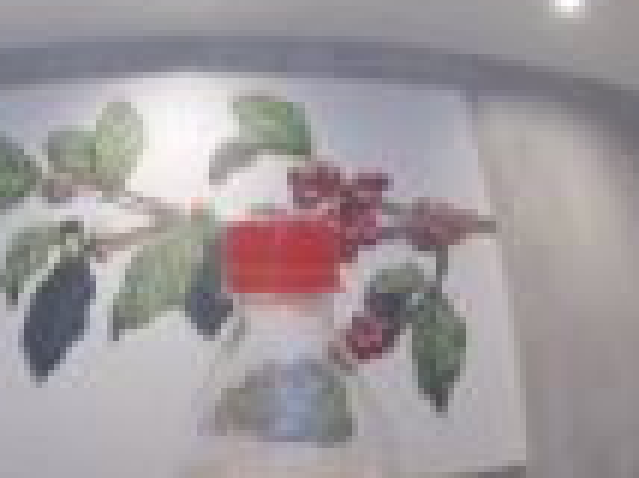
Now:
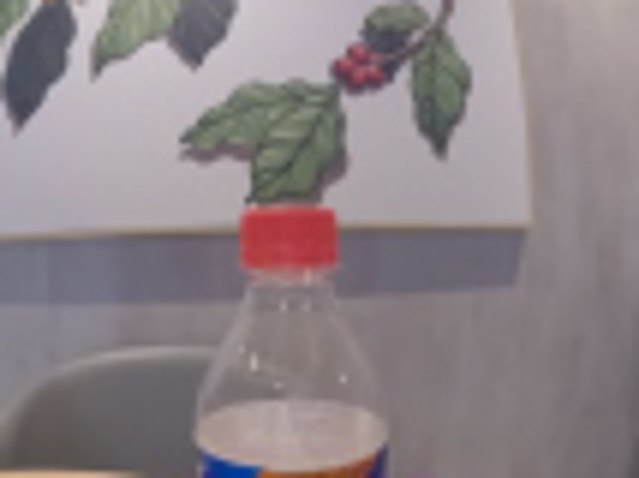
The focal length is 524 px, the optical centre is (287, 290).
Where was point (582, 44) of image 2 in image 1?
[565, 275]
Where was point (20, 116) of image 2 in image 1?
[39, 372]
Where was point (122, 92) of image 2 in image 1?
[139, 359]
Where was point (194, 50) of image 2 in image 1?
[207, 321]
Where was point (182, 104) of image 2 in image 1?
[199, 373]
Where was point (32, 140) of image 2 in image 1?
[51, 397]
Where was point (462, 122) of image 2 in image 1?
[460, 377]
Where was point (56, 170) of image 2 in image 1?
[76, 428]
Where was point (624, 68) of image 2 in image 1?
[605, 288]
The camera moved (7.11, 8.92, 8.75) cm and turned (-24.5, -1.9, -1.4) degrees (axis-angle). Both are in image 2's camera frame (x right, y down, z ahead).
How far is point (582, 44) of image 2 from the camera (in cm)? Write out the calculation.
Same point in image 1: (565, 275)
Lens distortion: too large to triangulate
Depth ≈ 124.8 cm
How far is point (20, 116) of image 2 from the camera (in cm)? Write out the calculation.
Same point in image 1: (39, 372)
Lens distortion: too large to triangulate
Depth ≈ 110.5 cm
